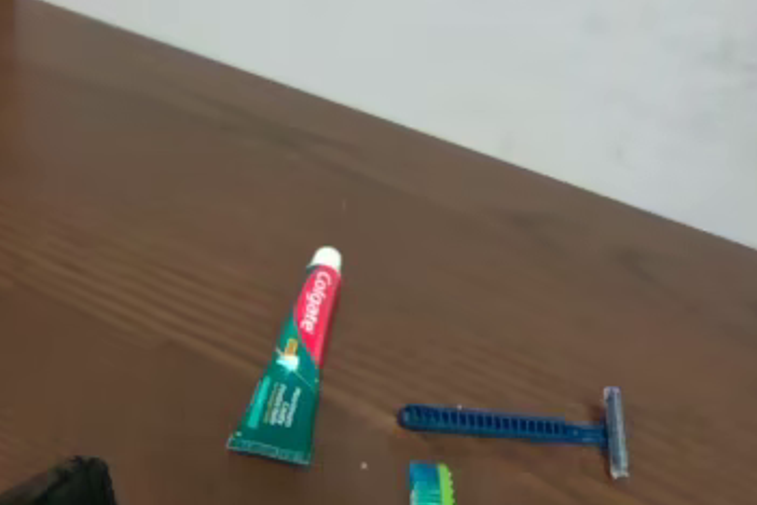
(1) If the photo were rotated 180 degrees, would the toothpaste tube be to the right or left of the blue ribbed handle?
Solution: right
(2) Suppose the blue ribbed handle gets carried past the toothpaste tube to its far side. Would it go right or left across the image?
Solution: left
